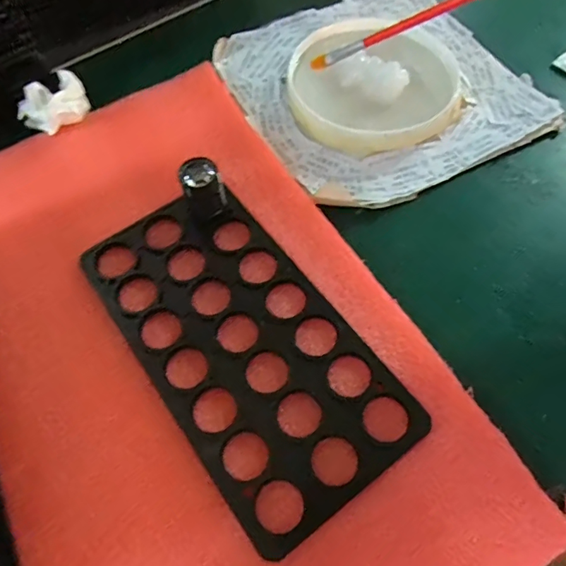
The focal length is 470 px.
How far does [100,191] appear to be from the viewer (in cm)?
30.5

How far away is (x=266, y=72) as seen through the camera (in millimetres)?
364

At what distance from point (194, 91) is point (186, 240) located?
12.9 cm

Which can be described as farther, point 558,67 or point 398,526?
point 558,67

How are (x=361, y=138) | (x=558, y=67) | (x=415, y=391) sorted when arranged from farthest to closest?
(x=558, y=67)
(x=361, y=138)
(x=415, y=391)

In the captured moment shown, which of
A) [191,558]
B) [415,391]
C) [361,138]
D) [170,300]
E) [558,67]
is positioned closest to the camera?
[191,558]

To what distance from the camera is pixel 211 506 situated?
21.7cm

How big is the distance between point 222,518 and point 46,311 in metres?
0.149

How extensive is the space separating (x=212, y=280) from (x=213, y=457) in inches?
3.81

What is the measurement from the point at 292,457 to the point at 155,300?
114 mm

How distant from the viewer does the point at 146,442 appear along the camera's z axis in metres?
0.233

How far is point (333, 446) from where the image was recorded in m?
0.227

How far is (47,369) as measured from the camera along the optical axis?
9.89 inches

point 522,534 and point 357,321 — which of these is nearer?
point 522,534

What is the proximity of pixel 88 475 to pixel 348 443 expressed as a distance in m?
0.126

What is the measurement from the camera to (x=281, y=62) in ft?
1.202

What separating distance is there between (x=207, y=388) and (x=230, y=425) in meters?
0.023

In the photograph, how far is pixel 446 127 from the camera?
327 mm

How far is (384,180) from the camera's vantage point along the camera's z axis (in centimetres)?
31.3

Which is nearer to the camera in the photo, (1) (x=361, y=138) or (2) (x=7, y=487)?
(2) (x=7, y=487)

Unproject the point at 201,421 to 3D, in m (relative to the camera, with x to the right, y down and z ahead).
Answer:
(-0.041, 0.069, 0.234)

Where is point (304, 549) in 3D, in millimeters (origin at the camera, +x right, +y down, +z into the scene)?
(9, 118, 208)

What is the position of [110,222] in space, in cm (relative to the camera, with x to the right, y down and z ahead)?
(-10.7, -3.8, 29.2)
